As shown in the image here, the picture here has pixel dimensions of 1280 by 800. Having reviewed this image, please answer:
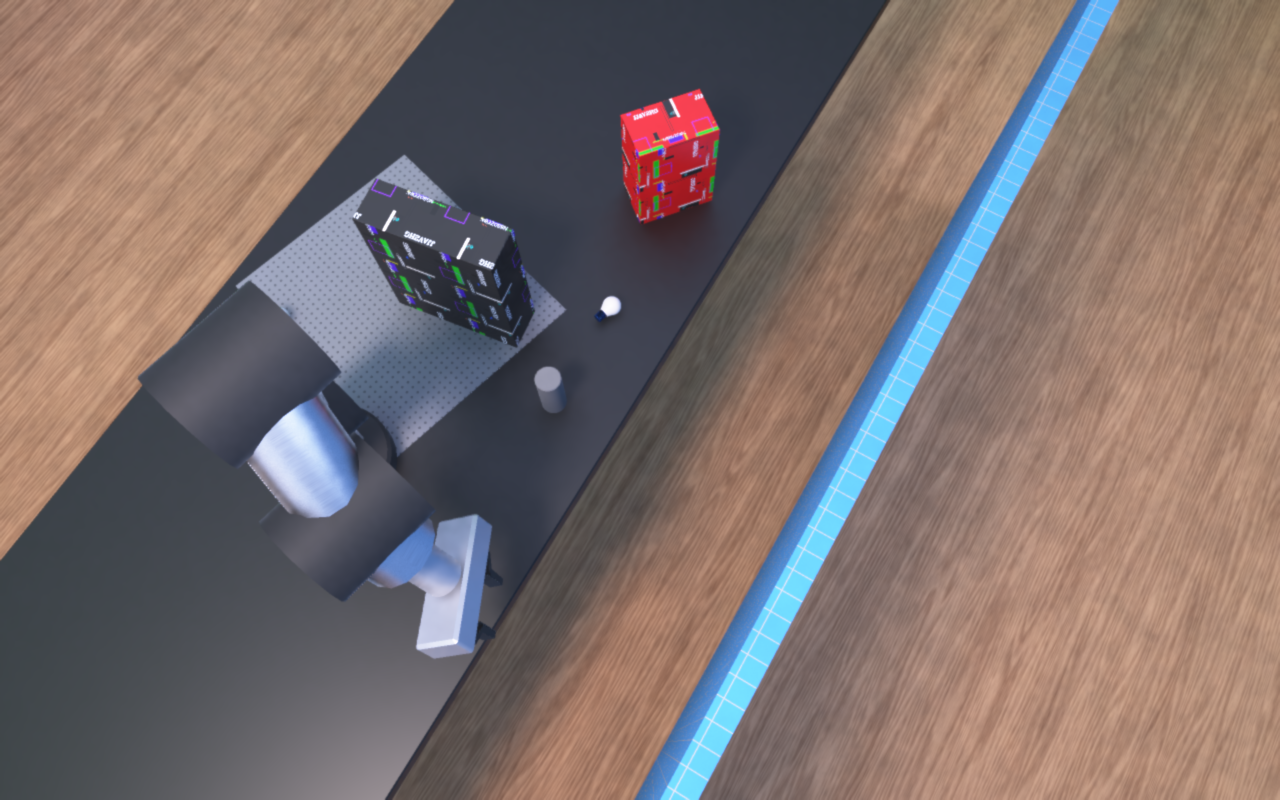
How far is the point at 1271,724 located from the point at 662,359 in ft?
4.264

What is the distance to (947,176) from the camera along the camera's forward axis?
2031mm

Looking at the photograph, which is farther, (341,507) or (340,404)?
(340,404)

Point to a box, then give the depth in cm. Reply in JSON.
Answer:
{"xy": [669, 155], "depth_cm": 115.8}

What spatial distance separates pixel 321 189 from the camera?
1.309 meters

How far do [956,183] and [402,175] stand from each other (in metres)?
1.230

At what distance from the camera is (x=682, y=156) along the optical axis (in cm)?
117.1

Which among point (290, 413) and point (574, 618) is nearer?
point (290, 413)

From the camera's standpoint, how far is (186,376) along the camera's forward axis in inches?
27.47

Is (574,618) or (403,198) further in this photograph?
(574,618)

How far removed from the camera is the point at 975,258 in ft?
2.347

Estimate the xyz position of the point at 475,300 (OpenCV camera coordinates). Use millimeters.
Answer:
(-193, -117, 1128)

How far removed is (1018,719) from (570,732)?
77.7cm

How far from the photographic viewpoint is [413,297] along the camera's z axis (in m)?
1.207

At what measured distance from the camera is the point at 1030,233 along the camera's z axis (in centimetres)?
198.4

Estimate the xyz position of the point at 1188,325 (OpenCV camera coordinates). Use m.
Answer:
(1.091, -0.148, 1.911)

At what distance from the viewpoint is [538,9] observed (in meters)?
1.408

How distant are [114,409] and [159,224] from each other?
1.347ft
